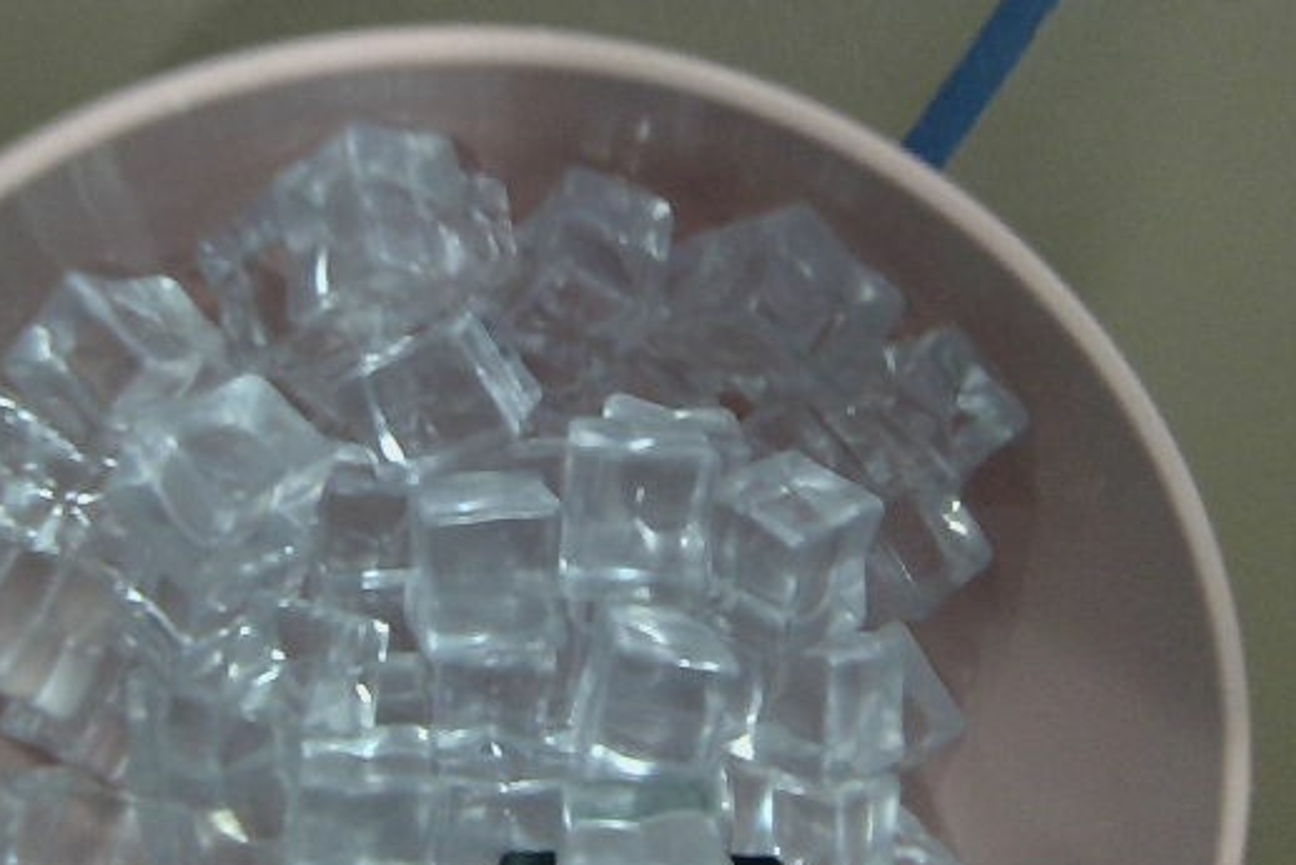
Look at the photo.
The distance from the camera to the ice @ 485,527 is 17.4 centimetres.
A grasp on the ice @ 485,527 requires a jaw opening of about 2.2 centimetres.
